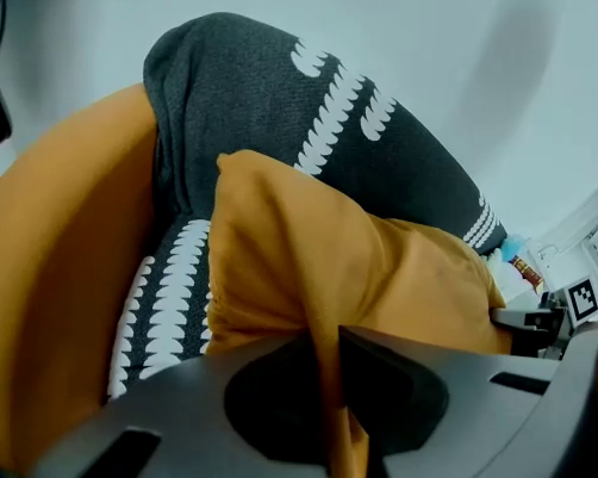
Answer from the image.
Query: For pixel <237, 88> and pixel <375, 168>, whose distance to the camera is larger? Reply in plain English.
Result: That's pixel <375, 168>.
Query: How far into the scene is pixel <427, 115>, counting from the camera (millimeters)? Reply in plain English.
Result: Close to 255 mm.
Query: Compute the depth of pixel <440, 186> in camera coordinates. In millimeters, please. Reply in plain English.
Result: I'd say 312 mm.
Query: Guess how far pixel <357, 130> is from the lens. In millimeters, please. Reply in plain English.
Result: The camera is 236 mm from pixel <357, 130>.
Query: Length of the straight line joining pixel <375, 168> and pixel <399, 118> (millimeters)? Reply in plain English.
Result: Estimated: 94 mm.
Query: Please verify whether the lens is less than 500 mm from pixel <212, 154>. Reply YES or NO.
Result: YES.
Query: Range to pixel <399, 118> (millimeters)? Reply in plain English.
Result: Roughly 231 mm from the viewpoint.
